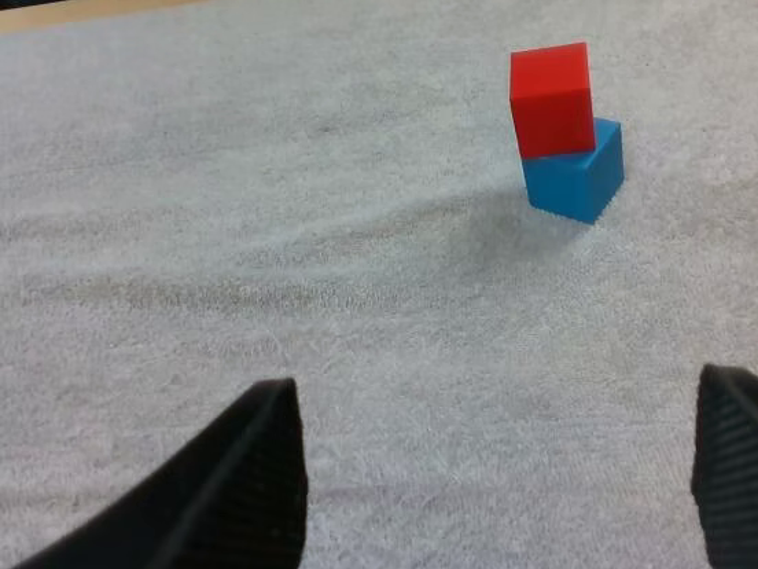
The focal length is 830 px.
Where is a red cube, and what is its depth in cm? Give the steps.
Pixel: (551, 94)
Edge pixels: (545, 48), (558, 153)
Apparent size = √((558 - 545)² + (153 - 48)²) = 106 px
Actual size ≈ 5.2 cm
Distance = focal length × actual size / apparent size = 830 × 5.2 / 106 = 40.7 cm
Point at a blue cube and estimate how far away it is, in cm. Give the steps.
Pixel: (569, 186)
Edge pixels: (533, 205), (621, 155)
Apparent size = √((621 - 533)² + (205 - 155)²) = 101 px
Actual size ≈ 5.3 cm
Distance = focal length × actual size / apparent size = 830 × 5.3 / 101 = 43.6 cm
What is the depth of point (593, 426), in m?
0.354
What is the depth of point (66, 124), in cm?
58.9
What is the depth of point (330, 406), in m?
0.385
